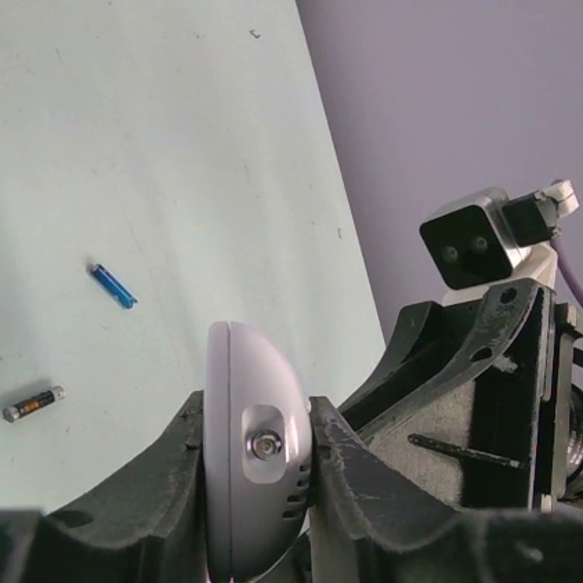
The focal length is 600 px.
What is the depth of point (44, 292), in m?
0.415
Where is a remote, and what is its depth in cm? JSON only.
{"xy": [246, 457], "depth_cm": 10.2}
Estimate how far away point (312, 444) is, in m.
0.113
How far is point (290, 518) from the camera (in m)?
0.106
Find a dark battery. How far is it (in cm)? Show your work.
Location: (31, 401)
Edges: (4, 418), (62, 389)
Size in the image = √((62 − 4)² + (418 − 389)²) = 65 px
Actual size ≈ 4.3 cm
Distance = focal length × actual size / size in the image = 600 × 4.3 / 65 = 39.7 cm
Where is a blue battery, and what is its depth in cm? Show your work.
Location: (113, 283)
Edges: (91, 264), (133, 306)
Size in the image = √((133 − 91)² + (306 − 264)²) = 59 px
Actual size ≈ 4.5 cm
Distance = focal length × actual size / size in the image = 600 × 4.5 / 59 = 45.8 cm
